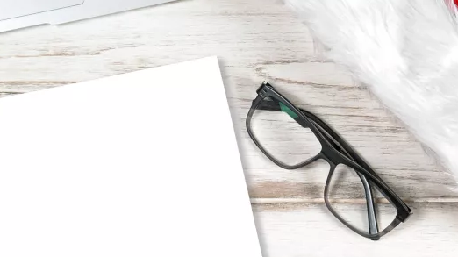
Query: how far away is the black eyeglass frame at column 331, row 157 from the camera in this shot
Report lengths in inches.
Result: It's 23.3 in away.
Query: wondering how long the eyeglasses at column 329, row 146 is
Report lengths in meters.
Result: 0.132 m or so.
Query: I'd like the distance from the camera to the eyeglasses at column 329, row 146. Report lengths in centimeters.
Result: Roughly 58.8 cm from the viewpoint.
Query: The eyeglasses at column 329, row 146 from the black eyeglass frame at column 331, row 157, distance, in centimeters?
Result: 0.8 cm or so.
